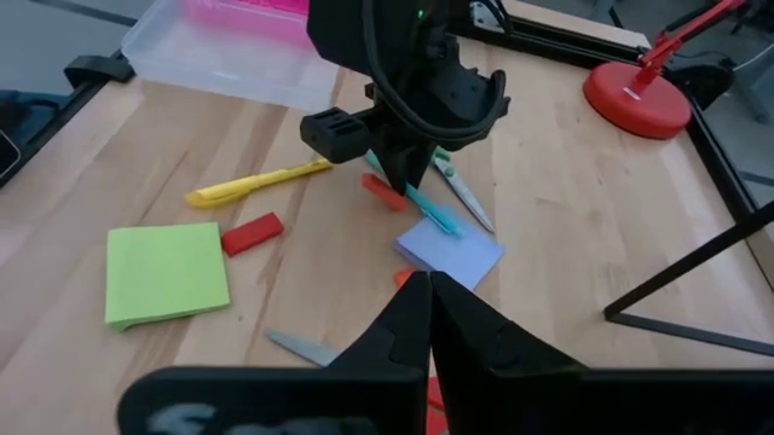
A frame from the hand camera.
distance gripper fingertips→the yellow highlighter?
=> 279mm
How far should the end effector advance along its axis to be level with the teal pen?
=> 244mm
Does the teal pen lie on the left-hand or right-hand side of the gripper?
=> right
